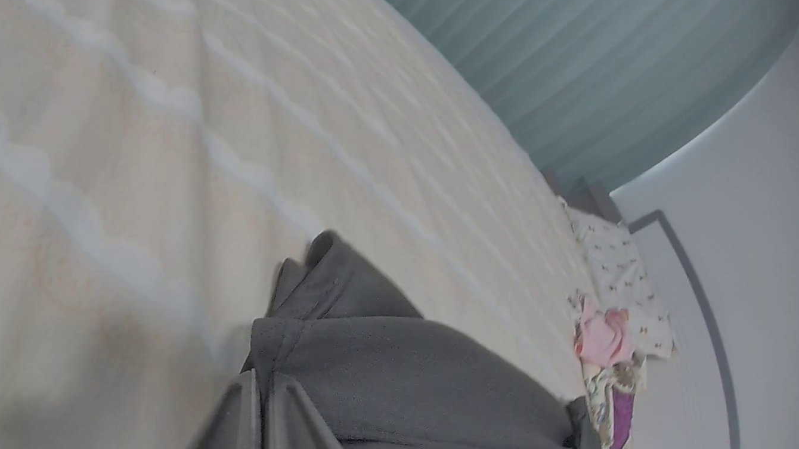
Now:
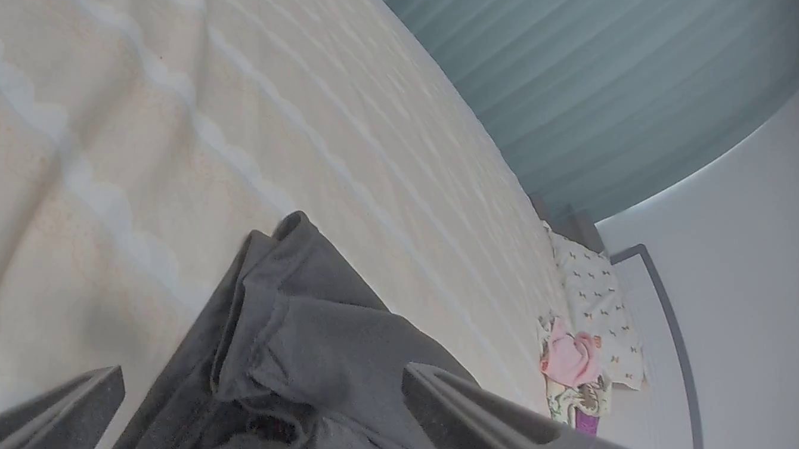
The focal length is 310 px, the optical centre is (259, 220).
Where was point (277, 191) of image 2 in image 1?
[301, 208]
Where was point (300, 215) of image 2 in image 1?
[331, 235]
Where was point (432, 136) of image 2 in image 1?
[445, 124]
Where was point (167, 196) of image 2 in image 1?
[183, 233]
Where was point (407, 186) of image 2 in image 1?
[430, 181]
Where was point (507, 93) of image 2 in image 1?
[509, 69]
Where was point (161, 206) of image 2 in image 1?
[178, 246]
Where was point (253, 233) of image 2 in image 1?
[285, 263]
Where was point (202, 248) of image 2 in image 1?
[229, 289]
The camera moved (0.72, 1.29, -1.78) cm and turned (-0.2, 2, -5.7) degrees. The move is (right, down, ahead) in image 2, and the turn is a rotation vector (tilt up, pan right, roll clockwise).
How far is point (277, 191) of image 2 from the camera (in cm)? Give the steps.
Same point in image 1: (301, 208)
Lens distortion: small
With the camera's turn undone = (301, 208) rotated by (0.2, -2, 5.7) degrees = (291, 211)
Shift in y = 211 - 191 = 20 px
Pixels from centre = 211 - 220 = -9 px
Depth = (focal length * move down - pixels from centre * move ahead) / shift = (310 * 1.29 - (-9) * (-1.78)) / 20 = (399.9 - 16.02) / 20 = 383.88 / 20 = 19.2 cm
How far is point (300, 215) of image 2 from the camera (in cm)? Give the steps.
Same point in image 1: (331, 235)
Lens distortion: small
With the camera's turn undone = (331, 235) rotated by (0.2, -2, 5.7) degrees = (318, 240)
Shift in y = 240 - 215 = 25 px
Pixels from centre = 240 - 220 = 20 px
Depth = (focal length * move down - pixels from centre * move ahead) / shift = (310 * 1.29 - 20 * (-1.78)) / 25 = (399.9 - (-35.6)) / 25 = 435.5 / 25 = 17.4 cm
